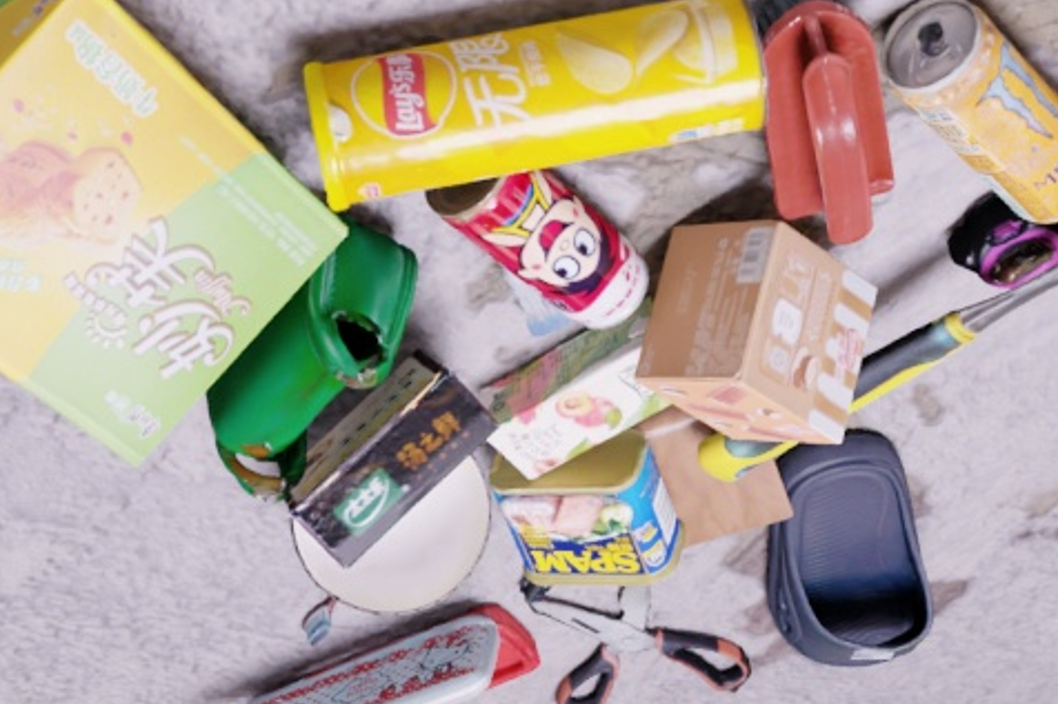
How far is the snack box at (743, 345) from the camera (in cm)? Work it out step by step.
Edges: (645, 331), (867, 331)
Actual span ~ 12.0 cm
Span in the image = 867 - 645 = 222 px
Focal length ~ 2040 px
Depth = focal length * actual span / span in the image = 2040 * 12.0 / 222 = 110.3 cm
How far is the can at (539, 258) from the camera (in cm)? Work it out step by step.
Edges: (478, 180), (632, 316)
Actual span ~ 10.6 cm
Span in the image = sqrt((632 - 478)**2 + (316 - 180)**2) = 205 px
Depth = focal length * actual span / span in the image = 2040 * 10.6 / 205 = 105.5 cm
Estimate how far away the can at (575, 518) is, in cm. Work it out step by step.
Edges: (497, 508), (674, 508)
Actual span ~ 10.6 cm
Span in the image = 674 - 497 = 177 px
Depth = focal length * actual span / span in the image = 2040 * 10.6 / 177 = 122.2 cm
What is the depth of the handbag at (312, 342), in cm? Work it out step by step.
Edges: (409, 248), (226, 468)
Actual span ~ 14.7 cm
Span in the image = sqrt((409 - 226)**2 + (468 - 248)**2) = 286 px
Depth = focal length * actual span / span in the image = 2040 * 14.7 / 286 = 104.9 cm
